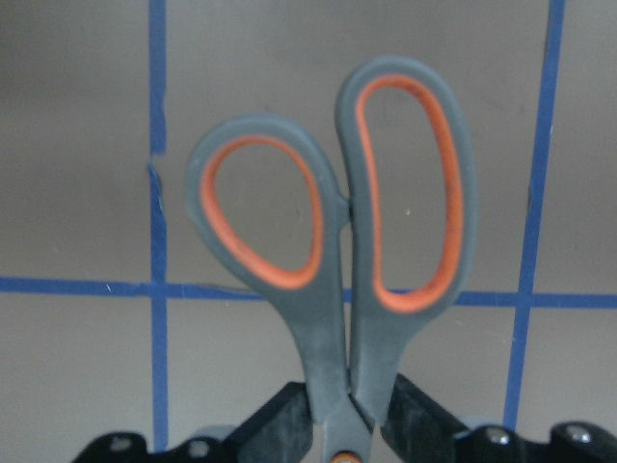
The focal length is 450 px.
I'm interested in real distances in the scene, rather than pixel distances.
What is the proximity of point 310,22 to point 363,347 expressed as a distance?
0.207 meters

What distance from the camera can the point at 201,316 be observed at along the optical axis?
0.289 m

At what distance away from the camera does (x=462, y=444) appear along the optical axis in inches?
4.13

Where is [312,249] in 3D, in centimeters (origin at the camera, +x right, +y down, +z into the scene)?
(0.1, 0.5, 13.3)

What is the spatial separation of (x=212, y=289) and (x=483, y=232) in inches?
7.00

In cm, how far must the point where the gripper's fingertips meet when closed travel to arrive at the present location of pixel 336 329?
4.1

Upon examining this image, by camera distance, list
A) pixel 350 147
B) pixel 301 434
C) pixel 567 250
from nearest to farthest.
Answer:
pixel 301 434, pixel 350 147, pixel 567 250

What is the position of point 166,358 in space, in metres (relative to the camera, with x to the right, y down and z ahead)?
(-0.094, 0.082, 0.292)

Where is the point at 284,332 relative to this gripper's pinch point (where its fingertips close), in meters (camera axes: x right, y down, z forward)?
(-0.028, 0.007, 0.132)

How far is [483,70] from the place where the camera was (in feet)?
0.898

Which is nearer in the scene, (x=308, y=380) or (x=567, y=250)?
(x=308, y=380)

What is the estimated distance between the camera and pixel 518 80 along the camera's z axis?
27.5cm

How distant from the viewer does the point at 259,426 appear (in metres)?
0.115

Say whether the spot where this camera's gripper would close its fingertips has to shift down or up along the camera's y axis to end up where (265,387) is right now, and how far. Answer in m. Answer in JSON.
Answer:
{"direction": "down", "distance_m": 0.045}

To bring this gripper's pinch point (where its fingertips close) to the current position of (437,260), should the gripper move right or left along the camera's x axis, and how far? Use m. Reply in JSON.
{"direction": "right", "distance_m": 0.070}

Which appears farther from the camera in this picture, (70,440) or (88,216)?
(70,440)

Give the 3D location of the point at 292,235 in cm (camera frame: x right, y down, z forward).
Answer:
(-1.1, 0.2, 28.4)

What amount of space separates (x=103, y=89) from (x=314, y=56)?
0.128 m

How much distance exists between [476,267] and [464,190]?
0.053m

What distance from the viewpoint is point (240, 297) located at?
0.288 metres

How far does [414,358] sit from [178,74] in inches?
9.20

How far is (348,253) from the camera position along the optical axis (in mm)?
291

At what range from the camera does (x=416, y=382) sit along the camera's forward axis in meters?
0.302

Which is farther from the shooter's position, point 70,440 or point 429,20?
point 70,440

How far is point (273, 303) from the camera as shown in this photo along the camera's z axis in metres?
0.132

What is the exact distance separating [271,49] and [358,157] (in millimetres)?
132

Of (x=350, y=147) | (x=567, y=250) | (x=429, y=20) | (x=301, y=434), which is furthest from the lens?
(x=567, y=250)
